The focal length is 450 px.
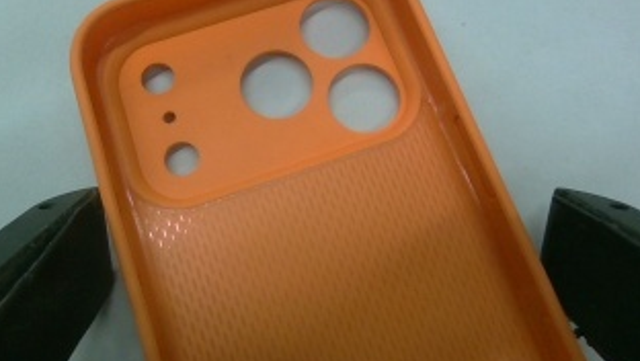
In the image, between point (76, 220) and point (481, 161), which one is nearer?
point (76, 220)

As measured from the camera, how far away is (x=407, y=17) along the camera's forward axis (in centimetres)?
10.6

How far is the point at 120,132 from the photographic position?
0.313ft

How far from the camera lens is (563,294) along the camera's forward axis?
86 millimetres

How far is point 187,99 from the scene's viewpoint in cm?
10.0

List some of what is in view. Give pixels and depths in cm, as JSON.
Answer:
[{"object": "case", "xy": [337, 269], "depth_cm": 9.5}]

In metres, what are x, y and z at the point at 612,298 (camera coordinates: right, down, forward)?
(0.046, 0.019, 0.075)

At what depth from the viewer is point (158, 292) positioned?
9.0cm

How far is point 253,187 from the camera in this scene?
0.320 feet

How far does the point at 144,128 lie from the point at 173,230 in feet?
0.080

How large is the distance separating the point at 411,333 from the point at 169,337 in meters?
0.050

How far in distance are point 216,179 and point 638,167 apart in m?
0.098

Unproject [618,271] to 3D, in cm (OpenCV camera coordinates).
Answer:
(4.6, 1.4, 7.3)

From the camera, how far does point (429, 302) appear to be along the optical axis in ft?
0.315

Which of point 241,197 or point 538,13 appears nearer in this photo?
point 241,197

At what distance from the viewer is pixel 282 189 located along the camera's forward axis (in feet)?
0.322

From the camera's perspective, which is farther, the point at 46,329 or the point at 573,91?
the point at 573,91
